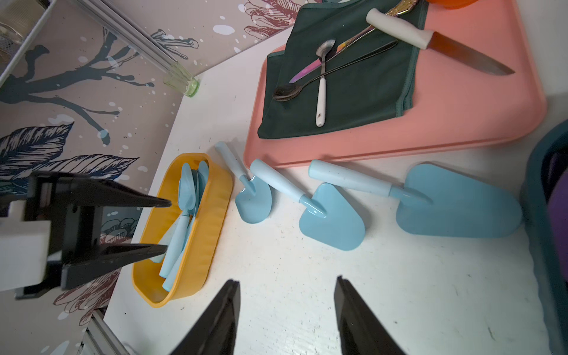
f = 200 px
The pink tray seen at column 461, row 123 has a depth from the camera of 219 mm.
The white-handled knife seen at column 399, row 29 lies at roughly 275 mm from the camera.
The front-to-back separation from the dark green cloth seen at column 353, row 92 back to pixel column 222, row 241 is 62 mm.
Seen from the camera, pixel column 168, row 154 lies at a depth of 607 mm.
